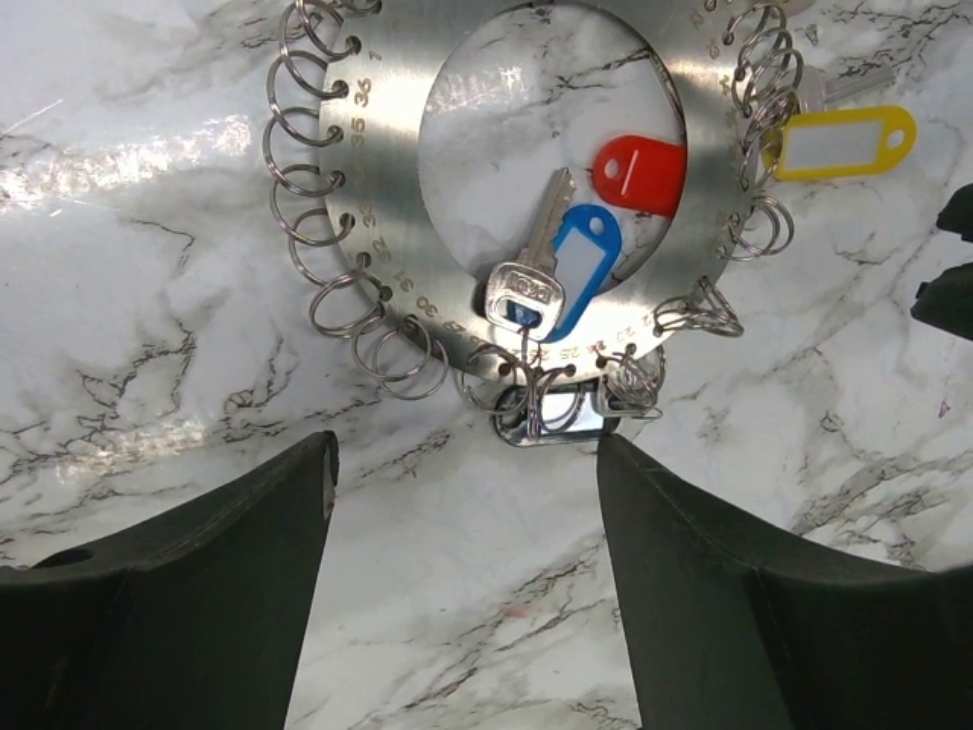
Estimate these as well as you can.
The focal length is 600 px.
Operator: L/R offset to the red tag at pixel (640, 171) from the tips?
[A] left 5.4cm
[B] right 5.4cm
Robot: [B] right 5.4cm
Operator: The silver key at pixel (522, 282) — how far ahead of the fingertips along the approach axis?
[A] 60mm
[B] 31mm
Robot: [A] 60mm
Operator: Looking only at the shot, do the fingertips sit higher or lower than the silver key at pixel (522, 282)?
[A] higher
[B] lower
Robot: [B] lower
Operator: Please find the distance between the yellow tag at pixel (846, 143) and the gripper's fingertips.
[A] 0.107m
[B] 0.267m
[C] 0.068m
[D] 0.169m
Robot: [D] 0.169m
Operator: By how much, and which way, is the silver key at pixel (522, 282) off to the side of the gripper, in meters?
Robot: right 0.016m
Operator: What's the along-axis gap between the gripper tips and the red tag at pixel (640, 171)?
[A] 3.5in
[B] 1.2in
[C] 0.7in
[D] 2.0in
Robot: [A] 3.5in
